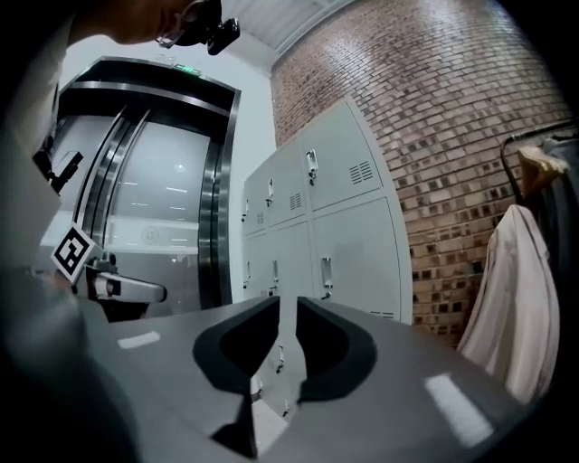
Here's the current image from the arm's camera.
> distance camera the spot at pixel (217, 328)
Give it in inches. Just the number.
2.1
